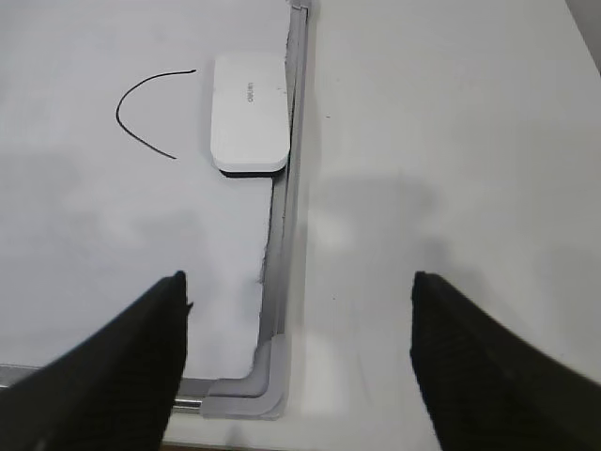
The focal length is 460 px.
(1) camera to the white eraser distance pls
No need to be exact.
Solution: 37 centimeters
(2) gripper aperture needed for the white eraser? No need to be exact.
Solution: 6 centimeters
